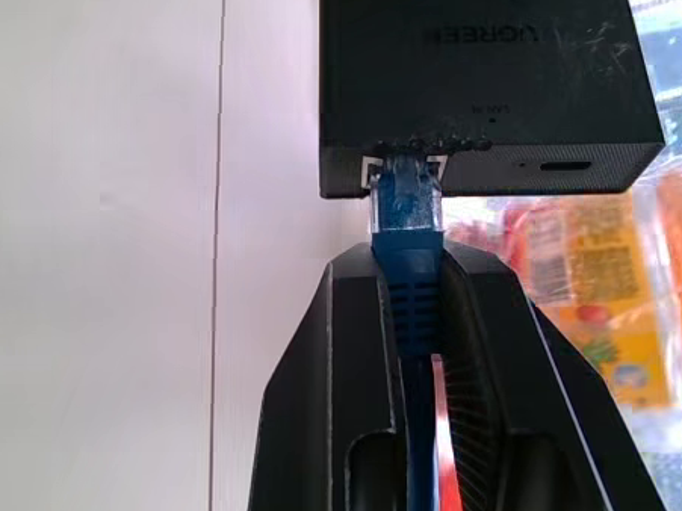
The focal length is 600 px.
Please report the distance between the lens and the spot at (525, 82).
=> 3.7 in
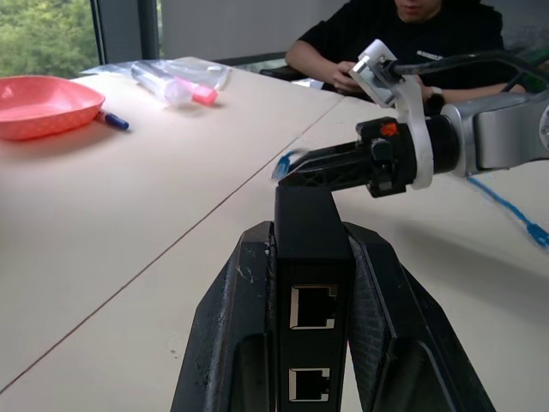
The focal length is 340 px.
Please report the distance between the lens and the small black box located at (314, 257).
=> 2.8 in
